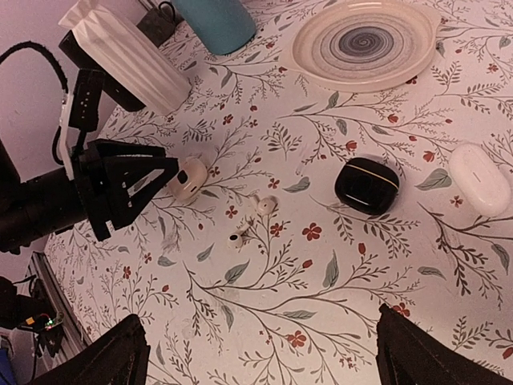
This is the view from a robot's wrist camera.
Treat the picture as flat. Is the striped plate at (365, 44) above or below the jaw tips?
above
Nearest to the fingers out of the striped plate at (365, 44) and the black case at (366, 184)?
the black case
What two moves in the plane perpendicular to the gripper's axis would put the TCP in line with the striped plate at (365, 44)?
right 134 millimeters, then up 129 millimeters
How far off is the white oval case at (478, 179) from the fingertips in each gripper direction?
right 171 millimeters, then up 25 millimeters, then forward 90 millimeters
